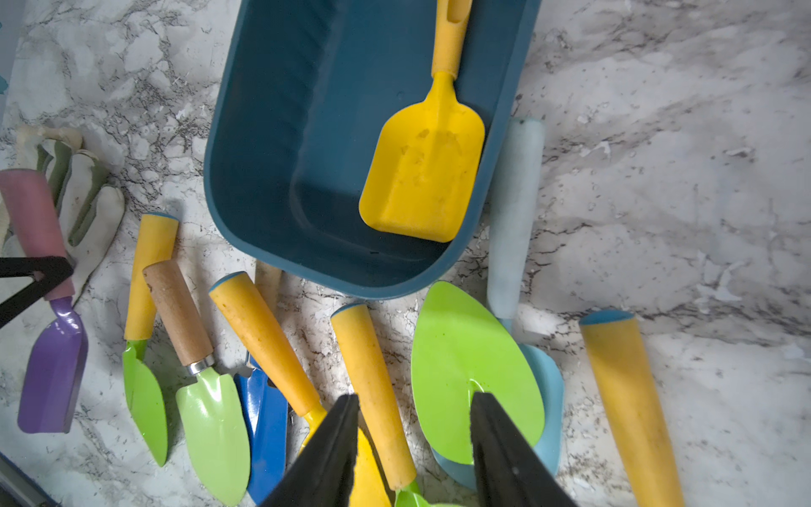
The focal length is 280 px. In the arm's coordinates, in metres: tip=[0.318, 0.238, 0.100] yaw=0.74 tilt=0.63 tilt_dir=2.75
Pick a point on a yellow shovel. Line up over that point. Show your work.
Yellow shovel: pixel (235, 294)
Going straight down, the gripper lands at: (446, 357)
Gap right in the image: about -0.134 m
Gap up in the image: about 0.033 m
Image right, in the arm's axes = (cos(yaw), sin(yaw)) = (cos(0.74), sin(0.74)) = (0.738, 0.674)
Image up, in the arm's axes = (-sin(yaw), cos(yaw)) = (-0.674, 0.738)
Move = gap right * image right + gap up * image up = -0.134 * (0.738, 0.674) + 0.033 * (-0.674, 0.738) = (-0.121, -0.066) m
Goal = tip + move = (0.318, 0.238) + (-0.121, -0.066) = (0.197, 0.172) m
Length of the move = sqrt((-0.121)^2 + (-0.066)^2) = 0.138 m
Lined up before the move (within 0.02 m)? 0.138 >= 0.02, so no
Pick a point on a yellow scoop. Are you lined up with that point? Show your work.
Yellow scoop: pixel (415, 197)
Going straight down, the gripper lands at: (446, 357)
Gap right in the image: about -0.019 m
Gap up in the image: about 0.090 m
Image right, in the arm's axes = (cos(yaw), sin(yaw)) = (cos(0.74), sin(0.74)) = (0.738, 0.674)
Image up, in the arm's axes = (-sin(yaw), cos(yaw)) = (-0.674, 0.738)
Move = gap right * image right + gap up * image up = -0.019 * (0.738, 0.674) + 0.090 * (-0.674, 0.738) = (-0.075, 0.054) m
Goal = tip + move = (0.318, 0.238) + (-0.075, 0.054) = (0.243, 0.292) m
Length of the move = sqrt((-0.075)^2 + 0.054^2) = 0.092 m
Lined up (within 0.02 m)? 0.092 >= 0.02, so no
